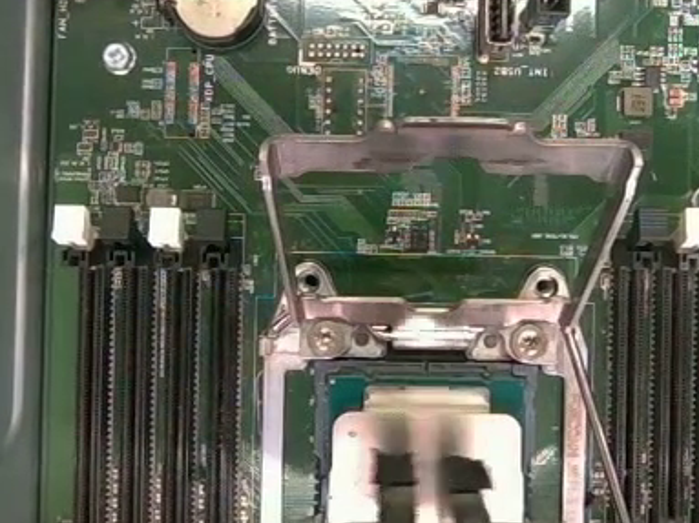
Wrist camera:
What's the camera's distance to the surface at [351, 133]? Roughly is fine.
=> 7 inches
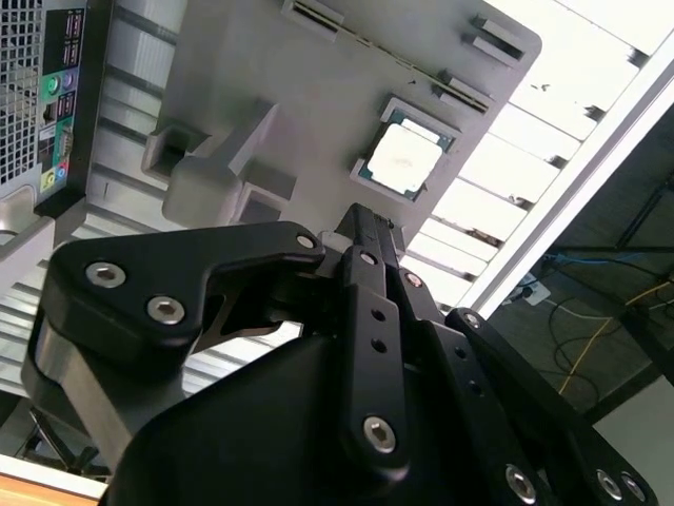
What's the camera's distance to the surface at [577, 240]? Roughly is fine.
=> 50 inches
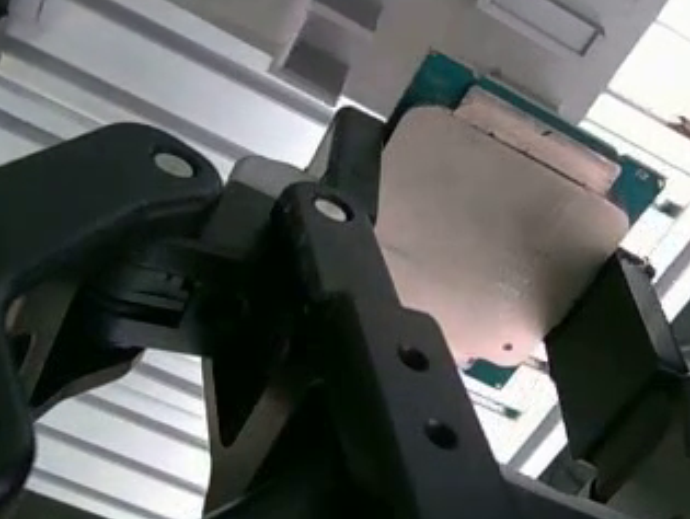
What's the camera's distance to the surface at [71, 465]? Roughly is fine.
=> 23 inches
